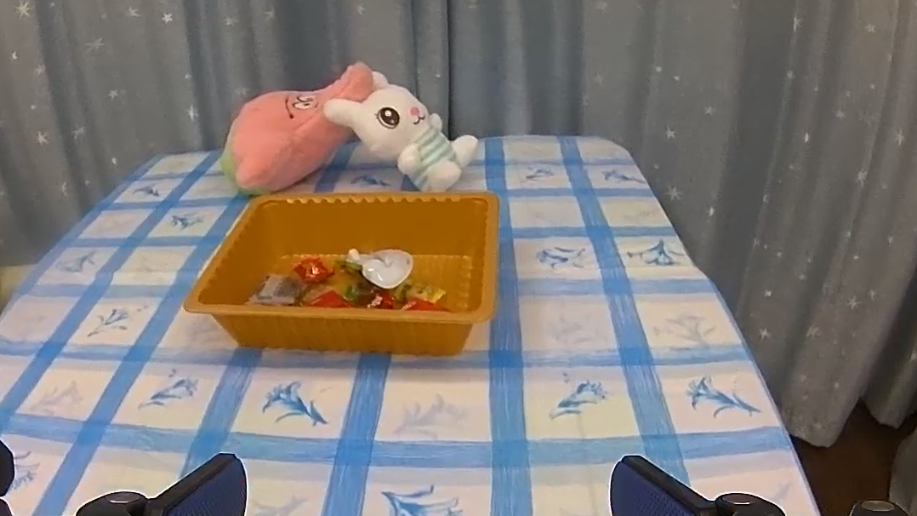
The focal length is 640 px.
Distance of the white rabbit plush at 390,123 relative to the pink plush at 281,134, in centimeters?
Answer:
14.4
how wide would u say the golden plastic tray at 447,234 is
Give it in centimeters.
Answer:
27.1
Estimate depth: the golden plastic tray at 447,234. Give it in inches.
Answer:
26.4
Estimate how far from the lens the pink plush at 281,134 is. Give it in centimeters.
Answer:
78.6
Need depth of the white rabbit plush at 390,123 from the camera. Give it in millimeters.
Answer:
760
